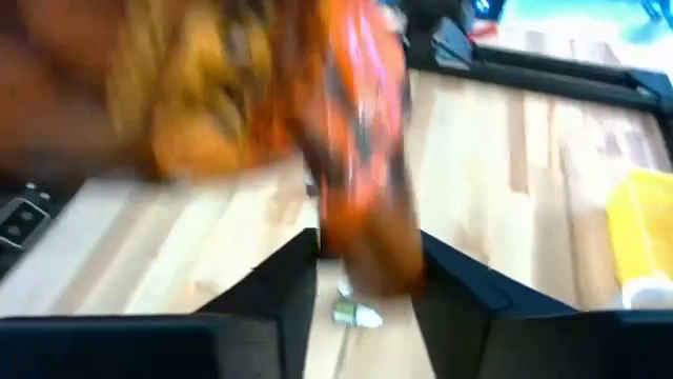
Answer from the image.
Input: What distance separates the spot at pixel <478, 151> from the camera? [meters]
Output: 0.465 meters
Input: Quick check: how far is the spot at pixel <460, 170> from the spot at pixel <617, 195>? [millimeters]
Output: 175 millimeters
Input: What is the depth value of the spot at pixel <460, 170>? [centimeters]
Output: 44.6 centimeters
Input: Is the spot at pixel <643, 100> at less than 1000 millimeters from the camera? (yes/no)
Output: Yes
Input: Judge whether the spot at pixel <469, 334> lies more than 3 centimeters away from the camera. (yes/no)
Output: Yes
